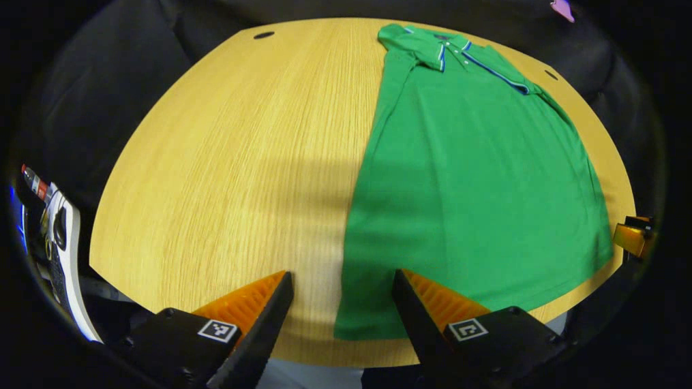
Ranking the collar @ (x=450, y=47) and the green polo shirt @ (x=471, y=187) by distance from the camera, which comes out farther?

the collar

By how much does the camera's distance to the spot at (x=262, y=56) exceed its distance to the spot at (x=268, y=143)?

10.0 centimetres

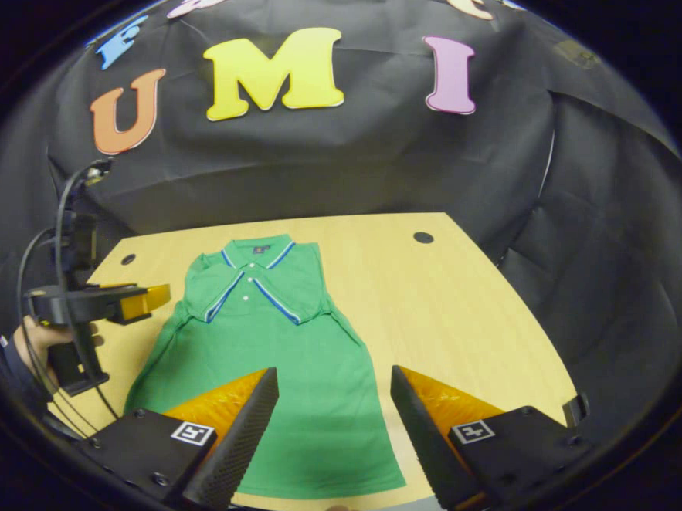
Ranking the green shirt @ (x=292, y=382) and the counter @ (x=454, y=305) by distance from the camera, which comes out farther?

the counter

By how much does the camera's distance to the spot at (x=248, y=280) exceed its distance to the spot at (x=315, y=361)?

14.3 centimetres

